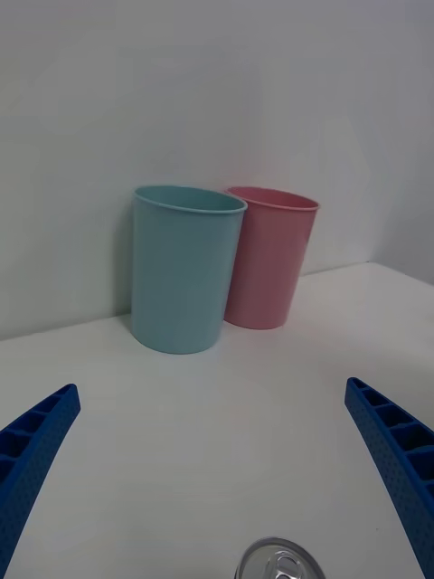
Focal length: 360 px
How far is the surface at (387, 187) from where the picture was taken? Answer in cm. About 95cm.
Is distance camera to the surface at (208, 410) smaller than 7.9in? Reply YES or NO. NO.
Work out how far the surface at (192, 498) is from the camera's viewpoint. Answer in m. About 0.34m.
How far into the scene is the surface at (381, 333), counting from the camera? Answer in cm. About 69cm.
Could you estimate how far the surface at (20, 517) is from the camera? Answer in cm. About 10cm.
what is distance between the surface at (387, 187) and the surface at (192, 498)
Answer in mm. About 919mm.
